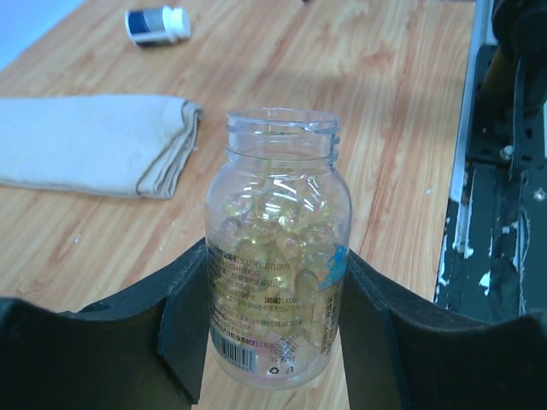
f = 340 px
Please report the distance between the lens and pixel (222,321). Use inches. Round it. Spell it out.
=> Five inches
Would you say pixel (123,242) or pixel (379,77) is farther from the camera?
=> Pixel (379,77)
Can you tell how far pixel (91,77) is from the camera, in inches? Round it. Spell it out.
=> Twenty inches
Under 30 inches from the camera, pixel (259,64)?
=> Yes
